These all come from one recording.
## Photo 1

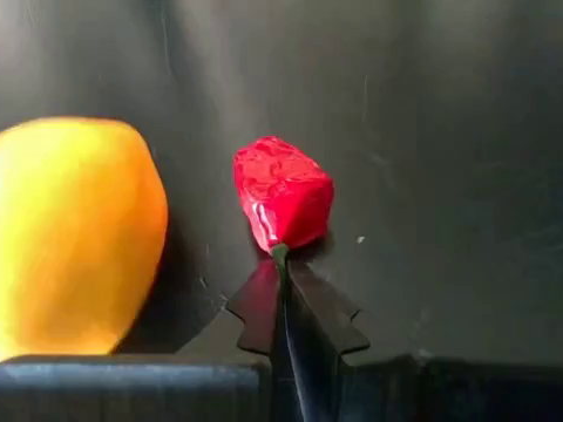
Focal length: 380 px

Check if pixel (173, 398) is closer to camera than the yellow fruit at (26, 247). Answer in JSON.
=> {"result": true}
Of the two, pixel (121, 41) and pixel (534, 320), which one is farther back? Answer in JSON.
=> {"result": "pixel (121, 41)"}
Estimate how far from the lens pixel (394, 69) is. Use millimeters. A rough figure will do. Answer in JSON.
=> {"result_mm": 157}
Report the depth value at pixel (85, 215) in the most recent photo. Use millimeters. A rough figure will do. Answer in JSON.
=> {"result_mm": 84}
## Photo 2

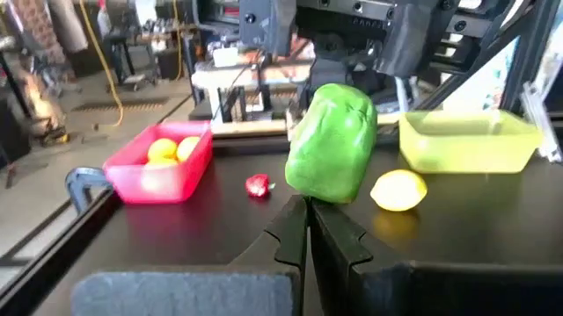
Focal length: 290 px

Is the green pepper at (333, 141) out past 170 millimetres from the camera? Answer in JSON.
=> {"result": false}
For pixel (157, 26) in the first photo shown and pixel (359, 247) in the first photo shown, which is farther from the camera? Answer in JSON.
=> {"result": "pixel (157, 26) in the first photo shown"}
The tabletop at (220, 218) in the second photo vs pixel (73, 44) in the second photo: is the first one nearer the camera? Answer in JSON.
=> {"result": true}
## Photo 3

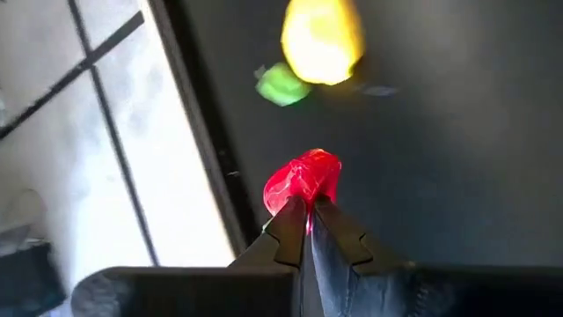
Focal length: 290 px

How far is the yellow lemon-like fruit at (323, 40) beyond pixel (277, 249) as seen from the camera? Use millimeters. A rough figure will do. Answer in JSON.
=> {"result_mm": 130}
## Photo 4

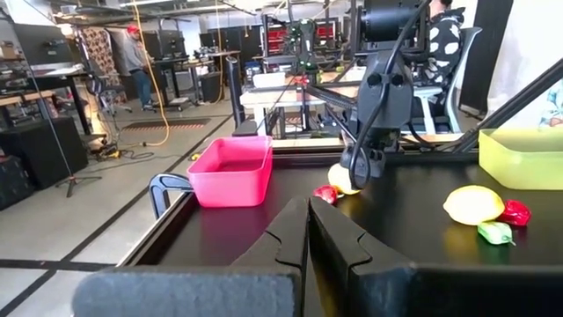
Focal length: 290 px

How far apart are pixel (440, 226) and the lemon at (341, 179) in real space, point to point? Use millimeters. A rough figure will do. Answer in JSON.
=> {"result_mm": 155}
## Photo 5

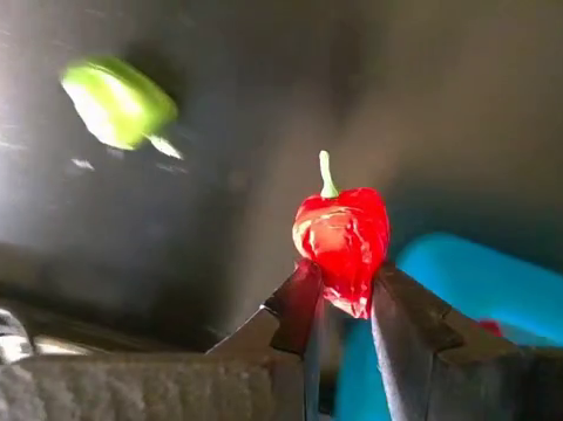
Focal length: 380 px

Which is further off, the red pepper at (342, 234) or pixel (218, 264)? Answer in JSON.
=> {"result": "pixel (218, 264)"}
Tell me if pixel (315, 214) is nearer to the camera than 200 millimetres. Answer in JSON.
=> {"result": true}
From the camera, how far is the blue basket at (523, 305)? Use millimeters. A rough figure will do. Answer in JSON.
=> {"result_mm": 142}
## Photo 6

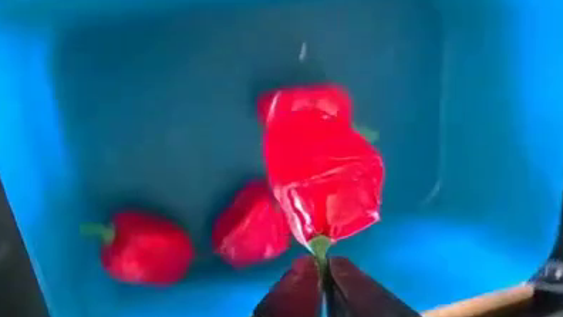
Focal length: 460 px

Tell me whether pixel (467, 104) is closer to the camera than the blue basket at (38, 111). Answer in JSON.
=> {"result": false}
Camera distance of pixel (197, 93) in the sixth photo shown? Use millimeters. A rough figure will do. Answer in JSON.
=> {"result_mm": 192}
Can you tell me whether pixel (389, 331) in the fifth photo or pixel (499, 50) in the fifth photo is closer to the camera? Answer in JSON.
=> {"result": "pixel (389, 331) in the fifth photo"}
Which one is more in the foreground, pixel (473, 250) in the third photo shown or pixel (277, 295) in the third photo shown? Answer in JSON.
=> {"result": "pixel (277, 295) in the third photo shown"}
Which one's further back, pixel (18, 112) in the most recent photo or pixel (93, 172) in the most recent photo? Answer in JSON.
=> {"result": "pixel (93, 172) in the most recent photo"}
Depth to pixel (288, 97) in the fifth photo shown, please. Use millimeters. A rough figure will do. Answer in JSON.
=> {"result_mm": 167}
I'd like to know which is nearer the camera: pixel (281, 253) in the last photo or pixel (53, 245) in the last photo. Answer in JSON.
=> {"result": "pixel (53, 245) in the last photo"}
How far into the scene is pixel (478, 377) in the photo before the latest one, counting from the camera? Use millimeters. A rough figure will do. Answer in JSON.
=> {"result_mm": 45}
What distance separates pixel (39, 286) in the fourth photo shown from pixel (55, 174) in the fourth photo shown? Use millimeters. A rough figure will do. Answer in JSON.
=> {"result_mm": 1671}
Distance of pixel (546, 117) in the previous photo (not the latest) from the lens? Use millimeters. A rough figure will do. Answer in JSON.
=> {"result_mm": 157}
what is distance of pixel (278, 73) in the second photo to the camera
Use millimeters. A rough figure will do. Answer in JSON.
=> {"result_mm": 1512}
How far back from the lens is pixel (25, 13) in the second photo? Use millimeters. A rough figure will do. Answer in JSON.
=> {"result_mm": 3436}
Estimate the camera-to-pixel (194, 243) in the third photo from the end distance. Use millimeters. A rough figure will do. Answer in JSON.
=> {"result_mm": 399}
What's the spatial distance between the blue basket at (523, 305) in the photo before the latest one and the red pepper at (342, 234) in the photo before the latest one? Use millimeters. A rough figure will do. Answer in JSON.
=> {"result_mm": 96}
